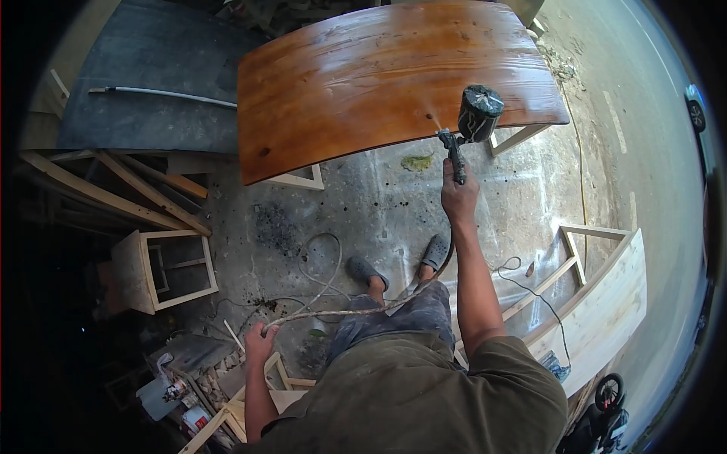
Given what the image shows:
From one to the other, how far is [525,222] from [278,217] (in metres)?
1.616

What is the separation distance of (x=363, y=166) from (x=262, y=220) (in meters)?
0.774

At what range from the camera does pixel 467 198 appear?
41.9cm

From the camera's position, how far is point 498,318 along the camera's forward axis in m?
0.382

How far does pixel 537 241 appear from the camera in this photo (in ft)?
4.034

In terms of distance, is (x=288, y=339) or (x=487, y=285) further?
(x=288, y=339)

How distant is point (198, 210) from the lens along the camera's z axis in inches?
62.97

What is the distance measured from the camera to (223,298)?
5.347 feet

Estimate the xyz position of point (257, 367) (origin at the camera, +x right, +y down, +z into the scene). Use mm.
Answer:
(-276, 358, 461)

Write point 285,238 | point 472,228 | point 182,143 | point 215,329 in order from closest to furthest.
1. point 472,228
2. point 182,143
3. point 285,238
4. point 215,329

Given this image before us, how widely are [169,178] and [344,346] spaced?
1.611 meters

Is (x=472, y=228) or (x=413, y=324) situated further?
(x=413, y=324)

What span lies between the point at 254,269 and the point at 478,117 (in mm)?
1598

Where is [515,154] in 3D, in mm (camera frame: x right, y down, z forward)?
(940, -451, 1200)

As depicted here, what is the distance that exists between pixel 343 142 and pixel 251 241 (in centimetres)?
118.4

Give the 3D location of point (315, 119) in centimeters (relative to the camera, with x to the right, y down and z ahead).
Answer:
(-15.9, -33.1, 65.6)

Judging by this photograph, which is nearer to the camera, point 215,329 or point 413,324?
point 413,324

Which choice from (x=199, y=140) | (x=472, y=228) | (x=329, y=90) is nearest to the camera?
(x=472, y=228)

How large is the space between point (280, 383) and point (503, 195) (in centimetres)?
219.0

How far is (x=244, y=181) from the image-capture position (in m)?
0.701

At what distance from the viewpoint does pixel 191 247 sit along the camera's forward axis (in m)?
1.704

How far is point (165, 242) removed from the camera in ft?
5.831

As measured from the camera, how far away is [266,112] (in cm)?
67.6
